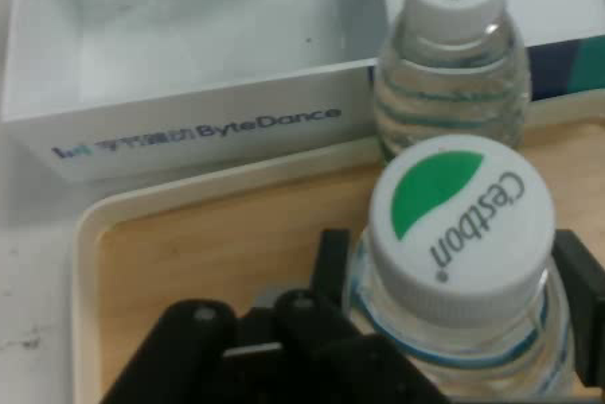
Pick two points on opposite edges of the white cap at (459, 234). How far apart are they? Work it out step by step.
Physical span: about 3.6 cm
Edge pixels: (450, 324), (471, 136)
Span in pixels = sqrt((471 - 450)^2 + (324 - 136)^2) = 189 px
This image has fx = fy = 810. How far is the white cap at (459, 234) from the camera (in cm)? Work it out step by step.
Distance from the camera = focal length * physical span / span in pixels = 810 * 3.6 / 189 = 15.4 cm
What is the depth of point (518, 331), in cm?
15.1
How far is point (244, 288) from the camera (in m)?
0.414
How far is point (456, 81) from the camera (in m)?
0.286
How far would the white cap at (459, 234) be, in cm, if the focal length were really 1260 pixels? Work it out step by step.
Distance from the camera = focal length * physical span / span in pixels = 1260 * 3.6 / 189 = 24.0 cm
